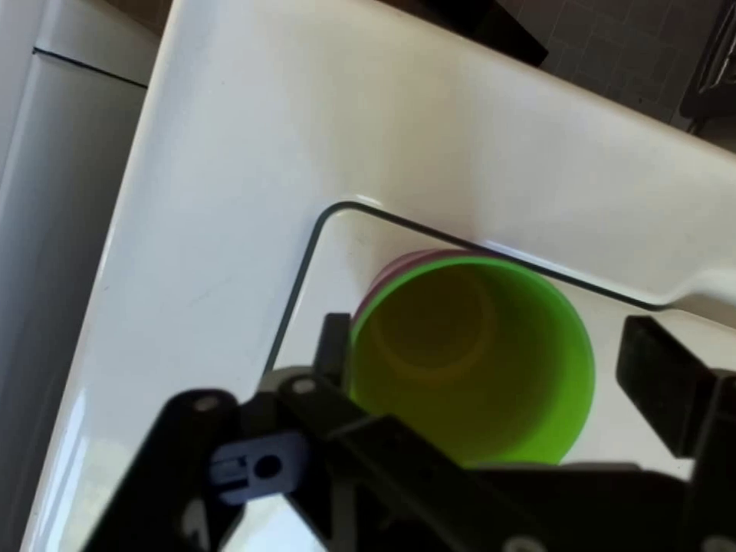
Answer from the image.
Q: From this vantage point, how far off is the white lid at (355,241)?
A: Approx. 26.3 centimeters.
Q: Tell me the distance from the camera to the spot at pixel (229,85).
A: Approx. 24.1 centimeters.
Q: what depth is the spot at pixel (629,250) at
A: Approx. 27.2 centimeters.
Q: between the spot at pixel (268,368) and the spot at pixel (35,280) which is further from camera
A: The spot at pixel (35,280).
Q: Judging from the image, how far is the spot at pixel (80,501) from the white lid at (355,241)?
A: Approx. 18.4 centimeters.
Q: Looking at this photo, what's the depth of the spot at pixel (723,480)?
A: Approx. 8.2 centimeters.
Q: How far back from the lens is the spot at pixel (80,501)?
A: Approx. 27.7 centimeters.
